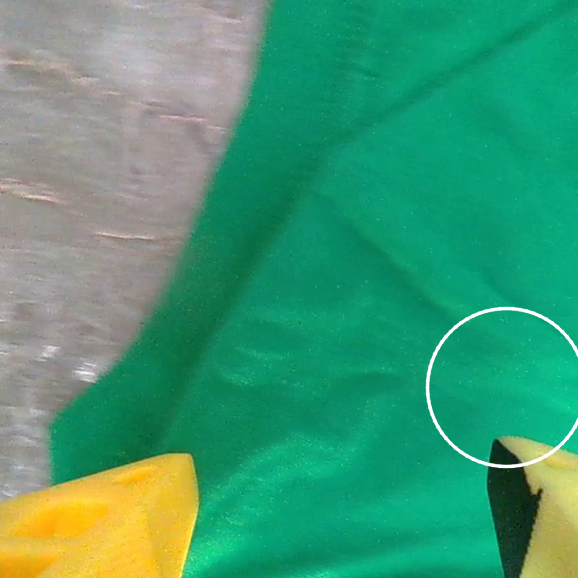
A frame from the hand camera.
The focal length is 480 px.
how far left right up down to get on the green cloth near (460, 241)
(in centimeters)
right 2.8 centimeters, then up 3.4 centimeters
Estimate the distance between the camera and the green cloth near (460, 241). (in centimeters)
11.2 centimeters
